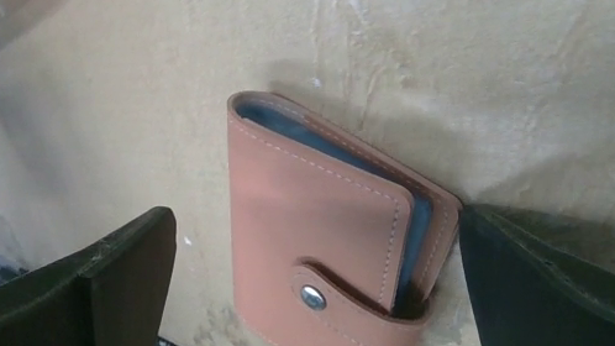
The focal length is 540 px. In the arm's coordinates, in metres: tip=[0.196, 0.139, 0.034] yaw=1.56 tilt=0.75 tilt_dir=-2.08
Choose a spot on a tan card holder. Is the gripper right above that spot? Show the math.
Tan card holder: pixel (343, 219)
Spot straight below the gripper: (335, 200)
Gap right in the picture ≈ 0.003 m
Gap up in the picture ≈ -0.006 m
Picture right, in the arm's axes = (cos(yaw), sin(yaw)) = (cos(1.56), sin(1.56)) = (0.011, 1.000)
Picture up, in the arm's axes = (-sin(yaw), cos(yaw)) = (-1.000, 0.011)
Move = gap right × picture right + gap up × picture up = 0.003 × (0.011, 1.000) + (-0.006) × (-1.000, 0.011) = (0.006, 0.003) m
Target = tip + move = (0.196, 0.139) + (0.006, 0.003) = (0.202, 0.142) m
Distance to move = √(0.006² + 0.003²) = 0.007 m
Lined up (within 0.02 m)? 0.007 < 0.02, so yes
